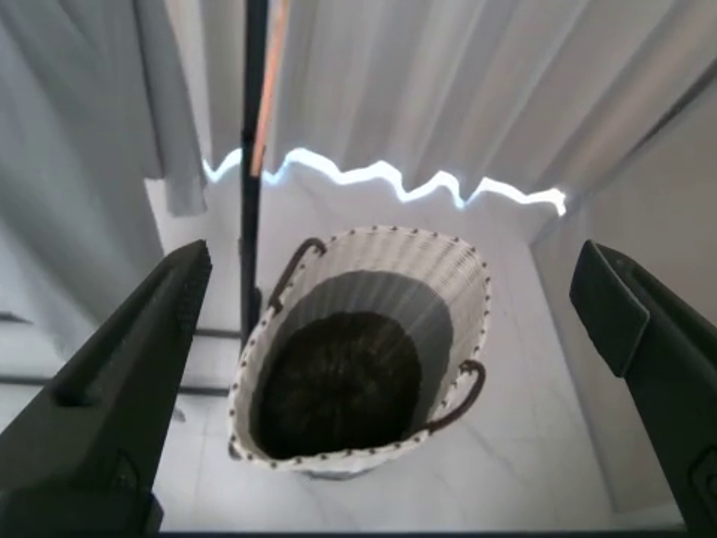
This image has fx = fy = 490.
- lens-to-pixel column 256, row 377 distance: 0.807 m
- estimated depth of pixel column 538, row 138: 1.394 m
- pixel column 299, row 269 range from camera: 0.761 m
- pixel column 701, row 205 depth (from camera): 1.041 m
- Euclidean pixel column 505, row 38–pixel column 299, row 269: 0.782 m
